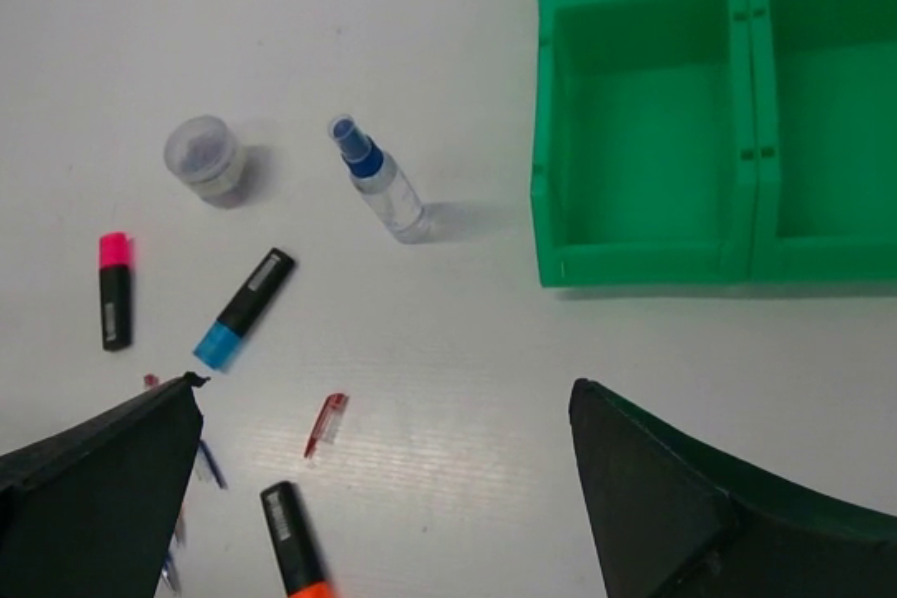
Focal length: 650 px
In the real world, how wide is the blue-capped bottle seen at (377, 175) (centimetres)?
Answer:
About 2.9 cm.
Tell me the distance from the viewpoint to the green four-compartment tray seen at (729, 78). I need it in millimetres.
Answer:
About 363 mm.
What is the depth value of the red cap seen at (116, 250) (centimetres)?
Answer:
About 55.8 cm.
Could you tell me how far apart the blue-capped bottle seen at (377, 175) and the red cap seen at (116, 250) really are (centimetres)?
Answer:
About 28.1 cm.
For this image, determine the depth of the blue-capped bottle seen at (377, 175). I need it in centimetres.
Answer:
About 40.4 cm.
